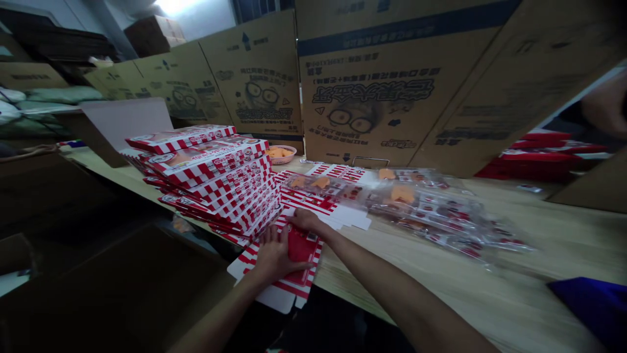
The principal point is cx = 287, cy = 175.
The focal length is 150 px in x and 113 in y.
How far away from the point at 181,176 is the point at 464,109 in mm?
777

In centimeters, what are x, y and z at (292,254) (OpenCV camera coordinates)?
(1.3, 25.9, 38.0)

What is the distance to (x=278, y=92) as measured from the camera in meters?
0.716

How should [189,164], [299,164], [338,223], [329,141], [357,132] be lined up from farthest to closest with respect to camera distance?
[299,164]
[329,141]
[357,132]
[338,223]
[189,164]

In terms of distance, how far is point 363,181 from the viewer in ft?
2.094

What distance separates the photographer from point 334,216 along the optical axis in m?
0.485

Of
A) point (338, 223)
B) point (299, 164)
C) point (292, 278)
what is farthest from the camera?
point (299, 164)

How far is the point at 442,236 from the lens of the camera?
0.403 metres

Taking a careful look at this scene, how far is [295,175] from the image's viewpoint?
2.370ft

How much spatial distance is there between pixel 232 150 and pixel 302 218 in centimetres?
26.7

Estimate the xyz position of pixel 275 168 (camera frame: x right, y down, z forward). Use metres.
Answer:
(-0.064, -0.052, 0.821)

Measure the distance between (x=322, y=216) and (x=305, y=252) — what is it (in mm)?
151

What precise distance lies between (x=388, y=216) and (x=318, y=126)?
0.530 meters

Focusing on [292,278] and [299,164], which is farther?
[299,164]

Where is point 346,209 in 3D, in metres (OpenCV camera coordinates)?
(0.195, 0.148, 0.508)

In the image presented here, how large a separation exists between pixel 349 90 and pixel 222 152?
530mm

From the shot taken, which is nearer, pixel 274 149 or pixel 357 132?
pixel 357 132

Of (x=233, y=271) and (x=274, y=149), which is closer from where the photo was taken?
(x=233, y=271)

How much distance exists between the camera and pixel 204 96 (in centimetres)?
87.8

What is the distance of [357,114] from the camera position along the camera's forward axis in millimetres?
585

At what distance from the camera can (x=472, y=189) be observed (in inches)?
22.74

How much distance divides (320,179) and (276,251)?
1.257ft

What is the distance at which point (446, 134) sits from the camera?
532 millimetres
